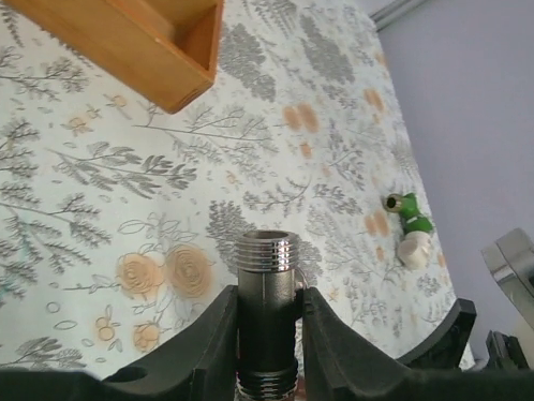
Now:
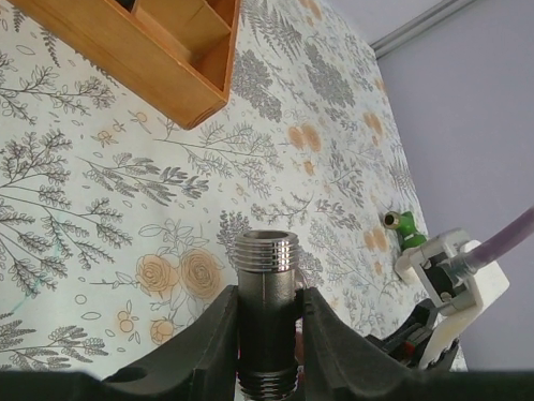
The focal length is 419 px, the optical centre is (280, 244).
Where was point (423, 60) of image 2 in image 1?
[425, 32]
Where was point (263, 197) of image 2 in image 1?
[256, 185]
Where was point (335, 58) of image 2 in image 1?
[333, 31]
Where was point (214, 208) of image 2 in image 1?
[203, 199]
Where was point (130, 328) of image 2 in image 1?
[110, 336]
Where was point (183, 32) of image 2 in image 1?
[165, 5]
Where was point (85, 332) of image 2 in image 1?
[59, 344]
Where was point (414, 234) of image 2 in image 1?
[417, 216]
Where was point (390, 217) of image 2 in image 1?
[392, 199]
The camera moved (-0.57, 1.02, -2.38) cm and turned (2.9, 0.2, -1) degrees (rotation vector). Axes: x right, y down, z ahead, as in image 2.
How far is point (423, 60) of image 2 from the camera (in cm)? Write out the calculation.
Same point in image 1: (425, 32)
Lens distortion: small
Corrected for the turn = (425, 32) rotated by (-2.9, -0.2, 1) degrees = (423, 61)
Shift in y = 61 − 60 = 1 px, too small to triangulate
Depth ≈ 89.6 cm
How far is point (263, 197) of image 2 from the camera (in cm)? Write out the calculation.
Same point in image 1: (256, 185)
Lens distortion: small
Corrected for the turn = (256, 185) rotated by (-2.9, -0.2, 1) degrees = (256, 206)
Shift in y = 206 − 197 = 9 px, too small to triangulate
Depth ≈ 40.7 cm
